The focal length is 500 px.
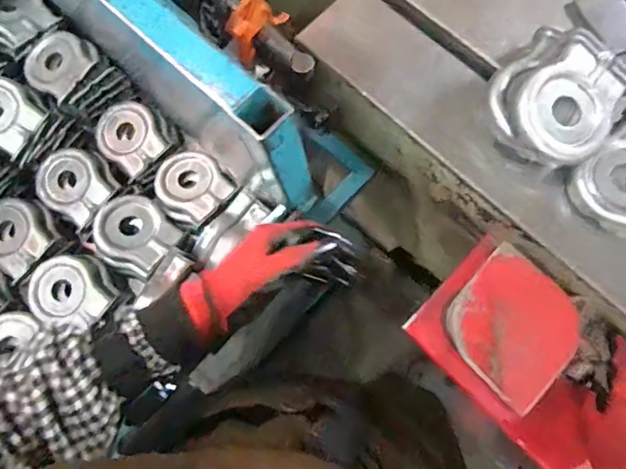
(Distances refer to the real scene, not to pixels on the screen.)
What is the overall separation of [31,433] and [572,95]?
1.746ft

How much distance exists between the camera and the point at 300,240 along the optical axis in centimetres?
44.3

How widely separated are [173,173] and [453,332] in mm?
488

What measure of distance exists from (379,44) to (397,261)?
2.653 feet

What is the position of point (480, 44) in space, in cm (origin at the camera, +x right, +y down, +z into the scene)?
(19.7, -22.3, 55.7)

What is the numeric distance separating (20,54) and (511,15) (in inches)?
28.23

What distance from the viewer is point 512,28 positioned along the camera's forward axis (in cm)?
55.8

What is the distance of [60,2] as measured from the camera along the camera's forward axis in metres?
0.771

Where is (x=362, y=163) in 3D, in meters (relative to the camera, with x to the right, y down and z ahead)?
(0.082, -0.117, 0.795)

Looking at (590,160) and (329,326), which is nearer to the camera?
(590,160)

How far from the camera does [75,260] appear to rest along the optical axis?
76.7 centimetres

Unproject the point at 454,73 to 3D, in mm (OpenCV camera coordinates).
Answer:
(161, -183, 545)

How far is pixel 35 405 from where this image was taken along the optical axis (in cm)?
36.6

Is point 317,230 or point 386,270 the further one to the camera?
point 386,270

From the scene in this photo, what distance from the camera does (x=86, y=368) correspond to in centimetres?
38.7

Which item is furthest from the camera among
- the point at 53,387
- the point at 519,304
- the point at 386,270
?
the point at 386,270

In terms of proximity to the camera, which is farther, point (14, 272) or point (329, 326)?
point (329, 326)

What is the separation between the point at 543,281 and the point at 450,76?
0.243m

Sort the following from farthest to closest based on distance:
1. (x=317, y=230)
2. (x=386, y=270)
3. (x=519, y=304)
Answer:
(x=386, y=270) > (x=519, y=304) > (x=317, y=230)

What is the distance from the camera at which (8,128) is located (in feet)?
2.439

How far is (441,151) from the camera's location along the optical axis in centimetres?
54.7

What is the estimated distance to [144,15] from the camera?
17.69 inches

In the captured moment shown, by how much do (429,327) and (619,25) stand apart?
409 mm
